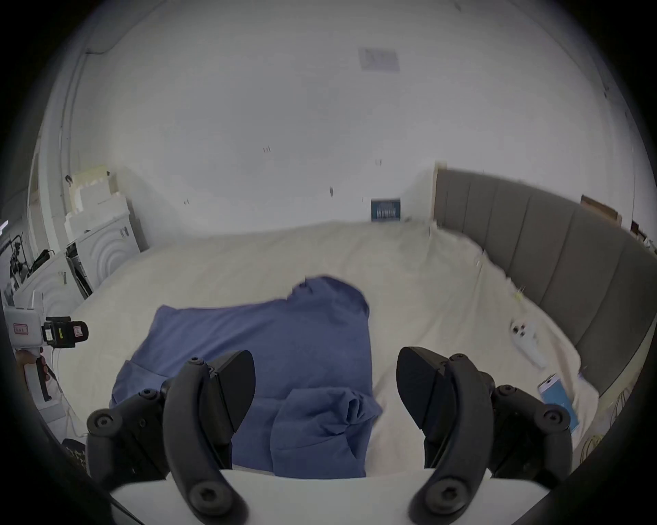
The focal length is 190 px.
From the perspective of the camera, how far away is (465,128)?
799mm

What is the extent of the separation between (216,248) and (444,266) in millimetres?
990

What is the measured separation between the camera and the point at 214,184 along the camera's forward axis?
3.295 feet

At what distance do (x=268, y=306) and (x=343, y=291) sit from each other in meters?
0.19

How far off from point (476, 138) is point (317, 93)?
3.265ft

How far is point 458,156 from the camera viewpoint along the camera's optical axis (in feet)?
2.92

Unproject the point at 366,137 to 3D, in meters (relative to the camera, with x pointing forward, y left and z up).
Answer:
(0.889, -0.204, 0.674)

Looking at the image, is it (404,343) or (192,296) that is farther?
(192,296)

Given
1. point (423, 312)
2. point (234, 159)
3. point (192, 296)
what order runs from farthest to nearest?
point (234, 159), point (192, 296), point (423, 312)

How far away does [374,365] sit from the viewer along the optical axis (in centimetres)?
31.5

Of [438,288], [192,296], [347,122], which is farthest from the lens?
[347,122]

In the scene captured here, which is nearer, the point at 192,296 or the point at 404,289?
the point at 404,289

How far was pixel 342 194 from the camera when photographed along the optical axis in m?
1.04

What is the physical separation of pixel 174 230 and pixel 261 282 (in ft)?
3.76

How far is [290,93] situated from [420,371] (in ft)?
3.97

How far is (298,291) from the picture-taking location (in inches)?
18.35

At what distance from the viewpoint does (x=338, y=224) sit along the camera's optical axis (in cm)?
102.3

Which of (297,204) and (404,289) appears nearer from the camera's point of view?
(404,289)

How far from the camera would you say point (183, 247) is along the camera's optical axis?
3.122 ft

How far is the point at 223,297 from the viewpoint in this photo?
515 millimetres

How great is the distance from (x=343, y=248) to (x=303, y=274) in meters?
0.22

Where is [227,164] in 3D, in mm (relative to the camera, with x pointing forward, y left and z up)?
(952, 597, 581)

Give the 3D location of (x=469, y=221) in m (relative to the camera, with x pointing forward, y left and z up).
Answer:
(0.636, -0.562, 0.166)
